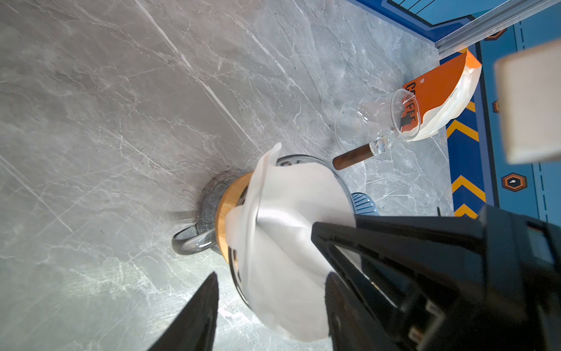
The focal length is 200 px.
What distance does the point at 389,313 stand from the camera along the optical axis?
108mm

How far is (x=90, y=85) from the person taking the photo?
22.3 centimetres

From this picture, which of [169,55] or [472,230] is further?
[169,55]

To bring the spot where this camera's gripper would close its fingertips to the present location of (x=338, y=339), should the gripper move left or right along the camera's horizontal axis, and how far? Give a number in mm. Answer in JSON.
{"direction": "right", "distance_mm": 28}

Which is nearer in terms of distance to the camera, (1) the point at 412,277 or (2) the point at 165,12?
(1) the point at 412,277

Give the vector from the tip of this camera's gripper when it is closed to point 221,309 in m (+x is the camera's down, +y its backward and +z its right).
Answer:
(0.125, -0.174, -0.071)

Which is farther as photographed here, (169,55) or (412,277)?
(169,55)

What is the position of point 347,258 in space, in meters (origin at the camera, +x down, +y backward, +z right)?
(0.051, -0.124, 0.046)

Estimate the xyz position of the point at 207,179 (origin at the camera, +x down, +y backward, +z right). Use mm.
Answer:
(11, -272, -92)

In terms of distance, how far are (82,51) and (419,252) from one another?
0.351m

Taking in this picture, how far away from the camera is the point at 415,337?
0.091m

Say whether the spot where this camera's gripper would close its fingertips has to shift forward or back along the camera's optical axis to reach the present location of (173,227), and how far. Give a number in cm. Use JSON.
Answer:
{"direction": "forward", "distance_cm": 15.6}

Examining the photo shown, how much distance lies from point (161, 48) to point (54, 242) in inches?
9.42

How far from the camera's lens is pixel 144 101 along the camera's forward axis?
246mm

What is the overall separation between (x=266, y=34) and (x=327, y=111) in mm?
166

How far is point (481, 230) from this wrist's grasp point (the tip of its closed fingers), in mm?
104

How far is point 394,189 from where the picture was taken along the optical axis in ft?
1.500

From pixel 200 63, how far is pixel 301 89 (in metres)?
0.173

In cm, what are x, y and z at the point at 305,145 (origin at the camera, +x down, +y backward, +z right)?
(-4.3, -35.1, 5.6)

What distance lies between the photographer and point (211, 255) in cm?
26.8

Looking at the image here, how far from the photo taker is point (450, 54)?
629 millimetres

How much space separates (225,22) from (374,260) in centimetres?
34.9

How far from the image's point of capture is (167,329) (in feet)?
0.202

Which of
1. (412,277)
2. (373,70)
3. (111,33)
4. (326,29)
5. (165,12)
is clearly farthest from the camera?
(373,70)

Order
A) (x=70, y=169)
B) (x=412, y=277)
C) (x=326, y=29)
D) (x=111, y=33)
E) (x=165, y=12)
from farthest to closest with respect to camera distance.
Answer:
(x=326, y=29) → (x=165, y=12) → (x=111, y=33) → (x=70, y=169) → (x=412, y=277)

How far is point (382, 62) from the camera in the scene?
472 mm

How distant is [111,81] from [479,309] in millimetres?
341
